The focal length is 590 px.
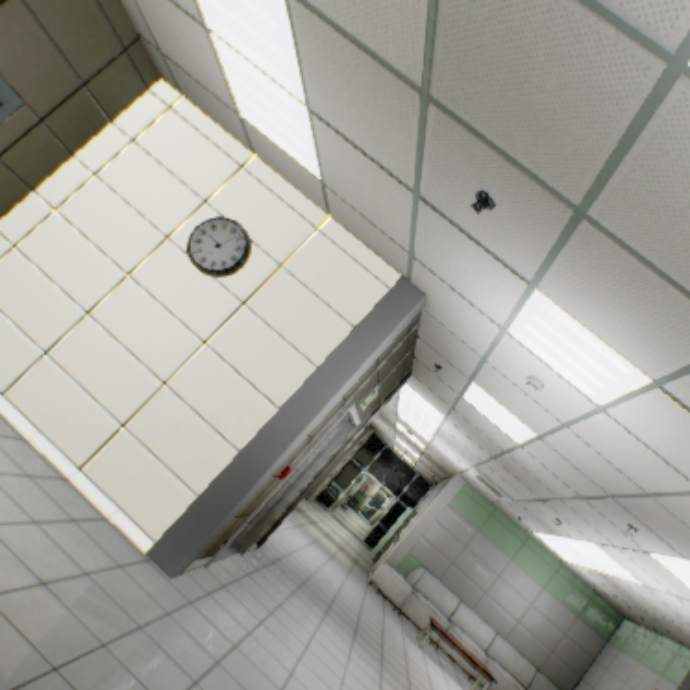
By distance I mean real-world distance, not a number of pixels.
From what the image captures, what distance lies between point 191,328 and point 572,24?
14.0 ft

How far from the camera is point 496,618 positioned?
13202mm

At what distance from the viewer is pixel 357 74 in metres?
3.41

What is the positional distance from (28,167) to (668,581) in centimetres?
870

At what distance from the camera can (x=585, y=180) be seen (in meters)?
2.63

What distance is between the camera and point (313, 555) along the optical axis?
1117 cm

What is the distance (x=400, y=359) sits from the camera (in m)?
7.07

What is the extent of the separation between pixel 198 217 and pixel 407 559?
34.3 ft

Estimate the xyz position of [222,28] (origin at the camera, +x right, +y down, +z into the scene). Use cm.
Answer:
(-82, -218, 428)

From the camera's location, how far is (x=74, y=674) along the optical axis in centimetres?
301

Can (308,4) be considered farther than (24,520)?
No

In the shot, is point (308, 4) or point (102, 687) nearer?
point (102, 687)

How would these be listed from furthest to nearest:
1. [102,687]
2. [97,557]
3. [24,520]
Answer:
1. [97,557]
2. [24,520]
3. [102,687]

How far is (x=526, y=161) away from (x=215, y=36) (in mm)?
2796

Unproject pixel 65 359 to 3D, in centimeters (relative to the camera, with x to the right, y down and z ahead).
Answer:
(-248, 15, 560)

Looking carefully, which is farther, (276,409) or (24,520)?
(276,409)

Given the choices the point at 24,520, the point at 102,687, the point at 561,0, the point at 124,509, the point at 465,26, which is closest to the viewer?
the point at 561,0

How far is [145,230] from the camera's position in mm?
5890

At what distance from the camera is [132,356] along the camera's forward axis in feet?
18.3

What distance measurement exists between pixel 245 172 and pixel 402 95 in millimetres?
3051

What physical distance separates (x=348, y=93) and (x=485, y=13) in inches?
56.5

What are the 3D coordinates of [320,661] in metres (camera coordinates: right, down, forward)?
(-0.23, 3.24, 6.00)

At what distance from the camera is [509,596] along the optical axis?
13.3m
